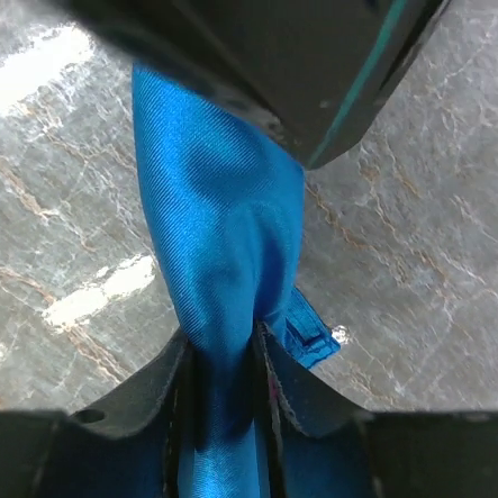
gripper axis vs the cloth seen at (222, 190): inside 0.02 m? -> no
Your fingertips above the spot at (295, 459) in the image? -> yes
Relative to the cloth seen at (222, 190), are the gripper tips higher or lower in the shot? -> lower
